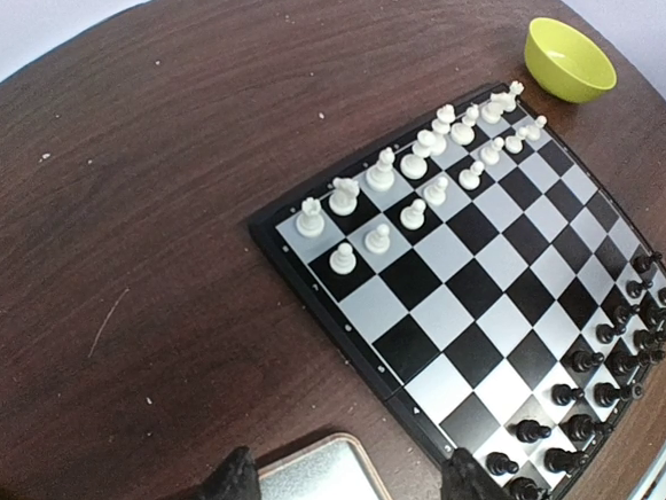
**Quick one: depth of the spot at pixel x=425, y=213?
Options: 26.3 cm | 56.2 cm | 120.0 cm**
26.3 cm

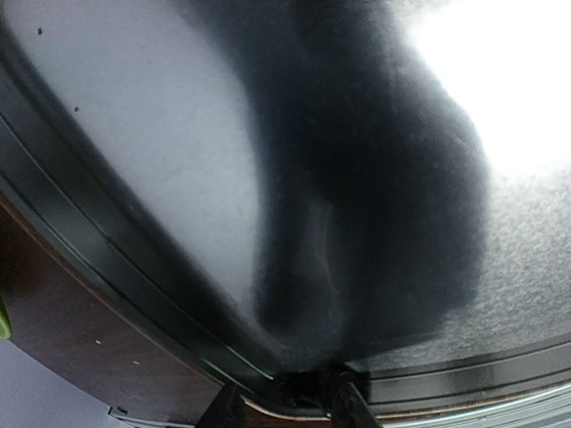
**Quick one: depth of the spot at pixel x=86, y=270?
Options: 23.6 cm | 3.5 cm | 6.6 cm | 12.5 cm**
6.6 cm

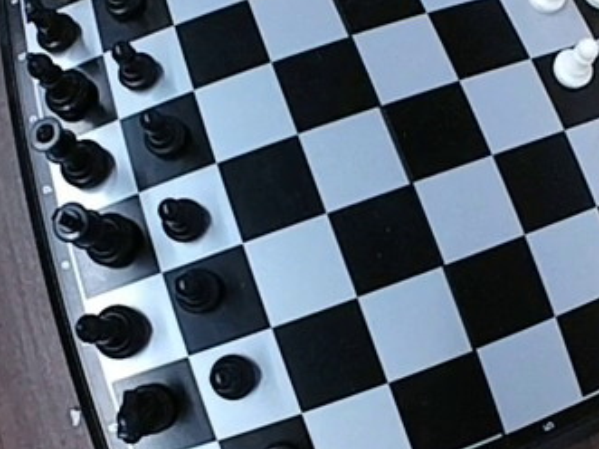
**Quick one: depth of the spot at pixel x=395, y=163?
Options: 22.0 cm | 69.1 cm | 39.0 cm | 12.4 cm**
22.0 cm

